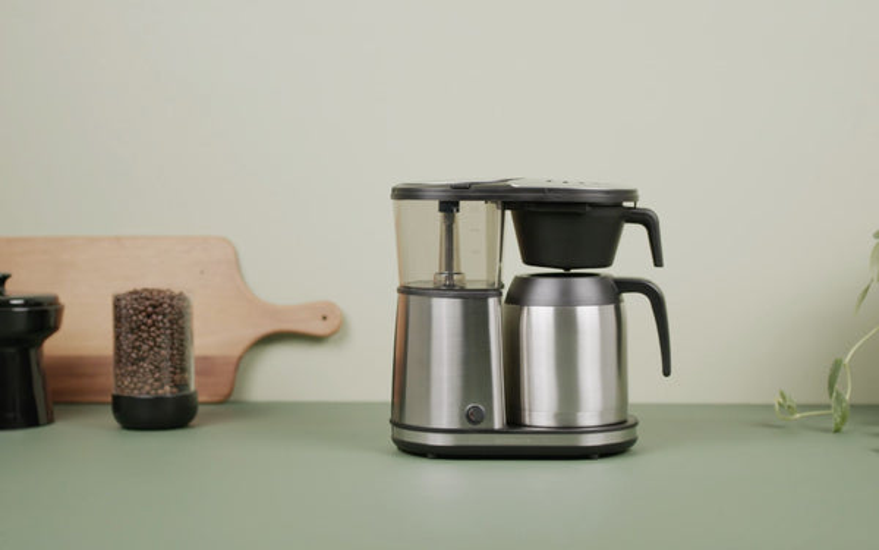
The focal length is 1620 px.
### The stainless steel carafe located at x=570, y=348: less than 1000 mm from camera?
no

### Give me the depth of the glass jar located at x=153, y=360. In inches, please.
77.7 in

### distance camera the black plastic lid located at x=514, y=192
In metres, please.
1.790 m

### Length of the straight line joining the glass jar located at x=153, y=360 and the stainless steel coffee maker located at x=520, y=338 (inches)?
18.6 in

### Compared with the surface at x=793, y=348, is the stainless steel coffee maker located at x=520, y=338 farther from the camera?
no

